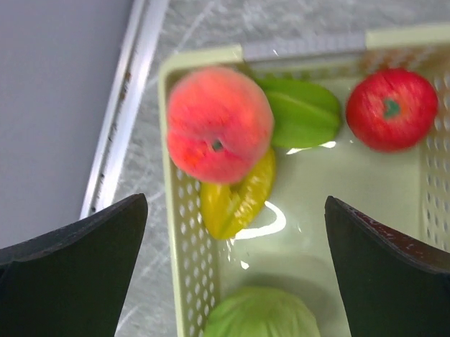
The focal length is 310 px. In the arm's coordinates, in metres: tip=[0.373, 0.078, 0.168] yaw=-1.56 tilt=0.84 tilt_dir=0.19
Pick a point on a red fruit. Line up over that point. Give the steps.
Red fruit: pixel (391, 105)
Going straight down, the gripper lands at: (266, 179)
Gap right in the picture ≈ 0.089 m
Gap up in the picture ≈ 0.056 m
Picture right, in the arm's axes = (cos(yaw), sin(yaw)) = (cos(-1.56), sin(-1.56)) = (0.011, -1.000)
Picture up, in the arm's axes = (-sin(yaw), cos(yaw)) = (1.000, 0.011)
Move = gap right * picture right + gap up * picture up = 0.089 * (0.011, -1.000) + 0.056 * (1.000, 0.011) = (0.057, -0.088) m
Goal = tip + move = (0.373, 0.078) + (0.057, -0.088) = (0.430, -0.010) m
Length of the move = sqrt(0.057^2 + (-0.088)^2) = 0.105 m
Lined up already (within 0.02 m)? 0.105 >= 0.02, so no
